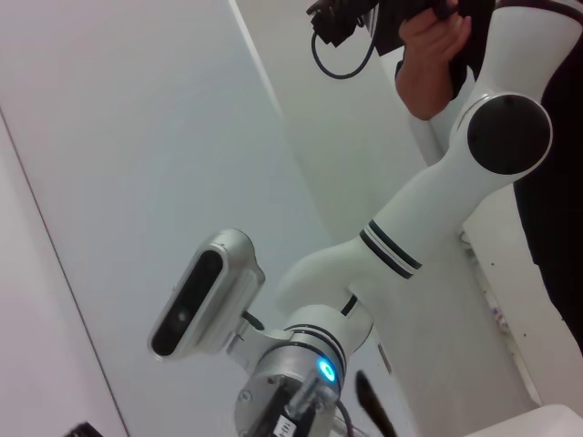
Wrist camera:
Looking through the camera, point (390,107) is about 81.6 in away.
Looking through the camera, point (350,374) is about 30.7 in away.
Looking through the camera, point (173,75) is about 30.9 in away.
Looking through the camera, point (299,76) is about 81.4 in away.
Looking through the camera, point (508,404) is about 81.8 in away.
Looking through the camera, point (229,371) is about 31.1 in away.
